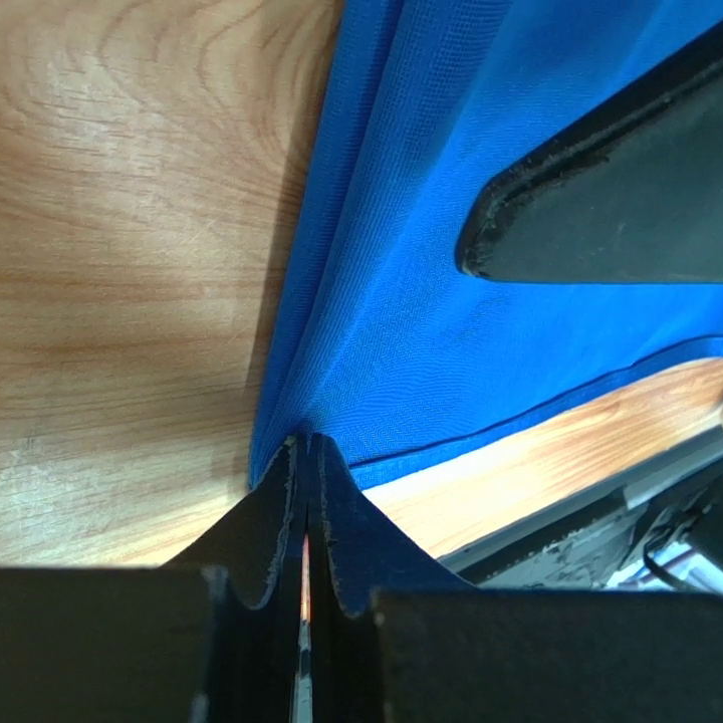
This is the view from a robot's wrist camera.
(1) Does the napkin near (442, 300) lie closer than 0.07 m to the tips of the claw? Yes or no?
Solution: Yes
